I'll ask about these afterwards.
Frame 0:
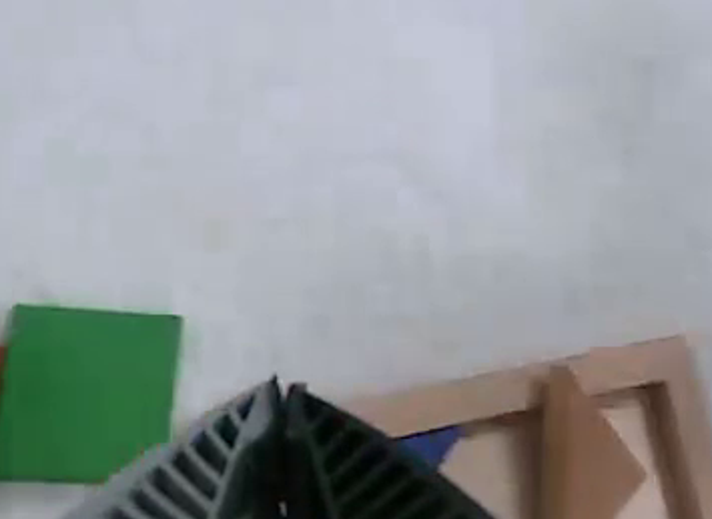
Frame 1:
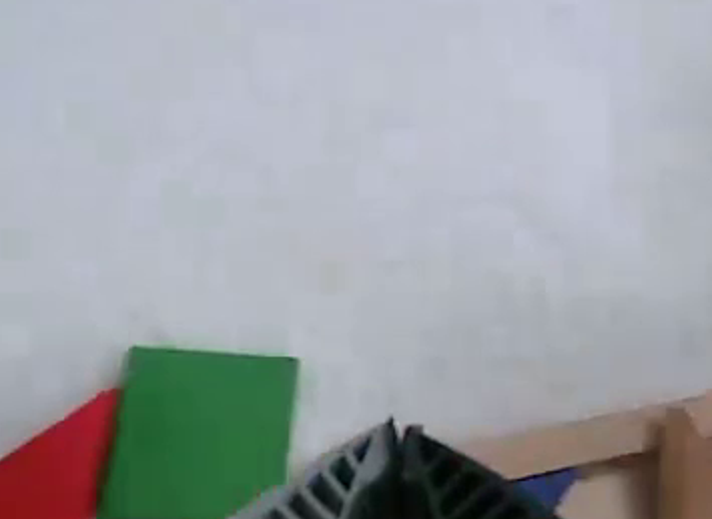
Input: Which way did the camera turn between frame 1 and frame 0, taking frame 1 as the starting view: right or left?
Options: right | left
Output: right
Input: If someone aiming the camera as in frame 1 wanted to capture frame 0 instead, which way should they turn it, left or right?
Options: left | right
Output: right
